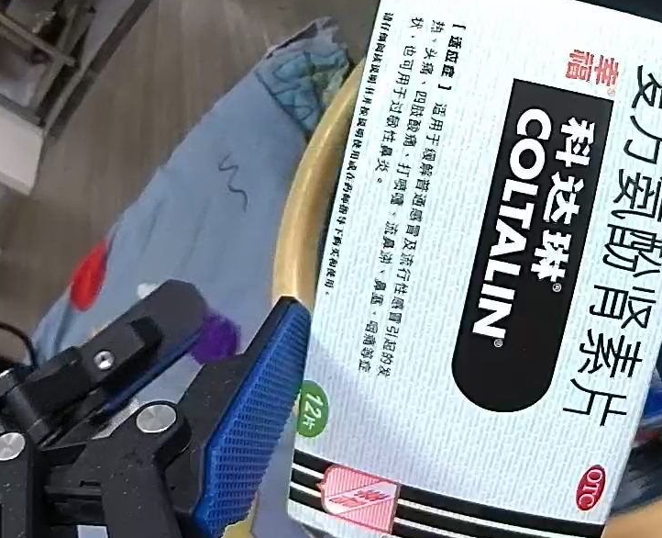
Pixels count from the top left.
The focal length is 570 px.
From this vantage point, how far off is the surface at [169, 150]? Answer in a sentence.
The surface at [169, 150] appears at a camera distance of 1115 mm.

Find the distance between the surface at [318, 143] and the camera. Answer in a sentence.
Looking through the camera, the surface at [318, 143] is about 285 mm away.

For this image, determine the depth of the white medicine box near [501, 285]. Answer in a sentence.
Measured from the camera, the white medicine box near [501, 285] is 104 mm away.

